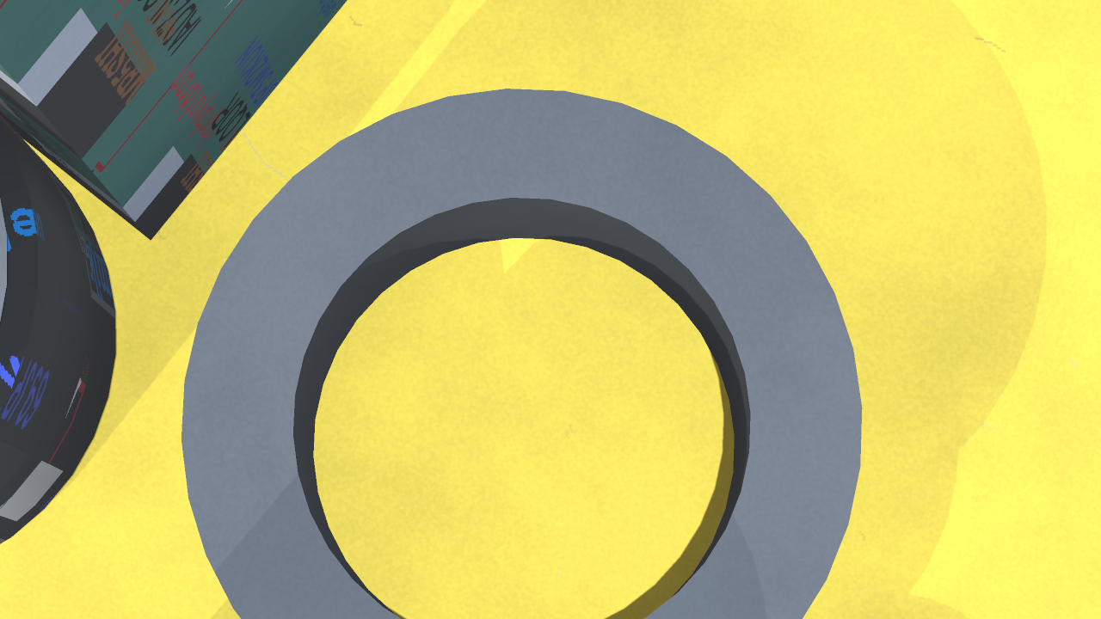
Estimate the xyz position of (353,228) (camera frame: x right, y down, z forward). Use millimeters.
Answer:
(-33, -14, 552)

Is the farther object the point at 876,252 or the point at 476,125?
the point at 876,252

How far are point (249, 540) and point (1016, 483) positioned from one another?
5.61 inches

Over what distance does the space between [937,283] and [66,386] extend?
160mm

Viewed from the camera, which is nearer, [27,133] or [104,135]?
[104,135]

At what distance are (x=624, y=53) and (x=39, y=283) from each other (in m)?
0.143

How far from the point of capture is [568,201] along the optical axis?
55.3 centimetres

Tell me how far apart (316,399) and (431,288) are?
0.030m

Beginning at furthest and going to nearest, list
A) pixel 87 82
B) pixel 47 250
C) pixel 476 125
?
1. pixel 476 125
2. pixel 47 250
3. pixel 87 82

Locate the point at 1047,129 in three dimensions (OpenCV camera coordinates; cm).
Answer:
(9.1, -3.3, 60.3)

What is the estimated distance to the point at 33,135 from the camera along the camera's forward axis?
22.00 inches

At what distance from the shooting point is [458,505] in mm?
595

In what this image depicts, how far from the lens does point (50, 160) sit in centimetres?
60.1

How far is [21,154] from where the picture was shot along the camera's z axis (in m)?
0.513

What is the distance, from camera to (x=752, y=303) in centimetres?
55.1

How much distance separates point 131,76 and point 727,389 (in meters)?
0.141

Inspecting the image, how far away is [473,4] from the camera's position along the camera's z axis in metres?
0.606

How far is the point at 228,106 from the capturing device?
578mm

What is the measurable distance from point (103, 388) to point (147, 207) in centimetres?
3.3

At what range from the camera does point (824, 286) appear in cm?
55.1

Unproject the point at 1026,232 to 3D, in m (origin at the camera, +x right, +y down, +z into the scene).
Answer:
(0.087, -0.014, 0.601)

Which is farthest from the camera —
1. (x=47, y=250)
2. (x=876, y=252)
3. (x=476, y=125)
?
(x=876, y=252)

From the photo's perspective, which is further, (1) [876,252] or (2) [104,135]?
(1) [876,252]
